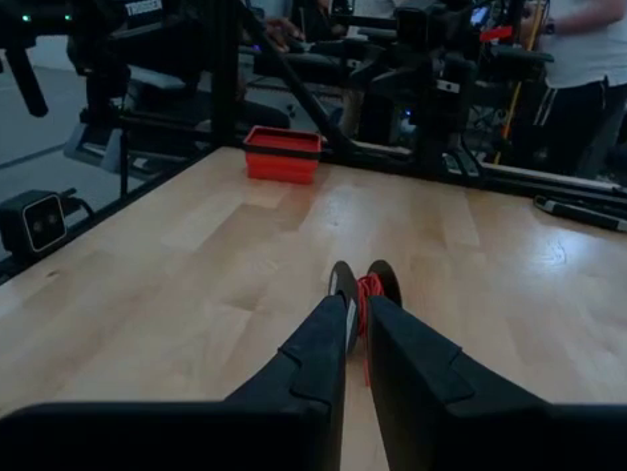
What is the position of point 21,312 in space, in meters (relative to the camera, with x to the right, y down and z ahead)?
(-0.219, 0.057, 0.321)

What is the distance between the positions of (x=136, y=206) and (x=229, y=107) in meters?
0.310

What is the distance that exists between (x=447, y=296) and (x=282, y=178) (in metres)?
0.320

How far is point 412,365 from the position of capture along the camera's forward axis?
69mm

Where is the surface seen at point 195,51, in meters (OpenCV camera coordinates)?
(-0.203, -0.318, 0.745)

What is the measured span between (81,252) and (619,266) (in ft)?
1.962

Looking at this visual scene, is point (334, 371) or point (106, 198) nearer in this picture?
point (334, 371)

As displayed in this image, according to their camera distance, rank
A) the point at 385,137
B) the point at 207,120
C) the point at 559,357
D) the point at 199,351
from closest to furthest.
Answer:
the point at 199,351 → the point at 559,357 → the point at 207,120 → the point at 385,137

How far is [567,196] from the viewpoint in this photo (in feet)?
2.279

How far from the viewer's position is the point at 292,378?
63 mm

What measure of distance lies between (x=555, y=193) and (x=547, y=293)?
1.075 feet

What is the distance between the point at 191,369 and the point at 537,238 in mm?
471

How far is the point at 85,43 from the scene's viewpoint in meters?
0.733

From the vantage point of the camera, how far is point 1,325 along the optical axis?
0.306 meters

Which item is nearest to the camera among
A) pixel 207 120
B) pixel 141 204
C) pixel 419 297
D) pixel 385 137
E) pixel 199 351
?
pixel 199 351

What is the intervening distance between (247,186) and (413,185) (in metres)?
0.268

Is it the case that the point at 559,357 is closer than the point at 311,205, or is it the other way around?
the point at 559,357

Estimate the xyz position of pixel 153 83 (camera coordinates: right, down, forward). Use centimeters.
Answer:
(-29.0, -27.5, 78.0)

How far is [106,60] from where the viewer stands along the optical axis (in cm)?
76.1

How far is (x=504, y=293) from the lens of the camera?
1.409 feet

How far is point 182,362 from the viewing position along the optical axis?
0.296 meters

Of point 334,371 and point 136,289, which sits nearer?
point 334,371

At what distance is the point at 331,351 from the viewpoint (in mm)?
73
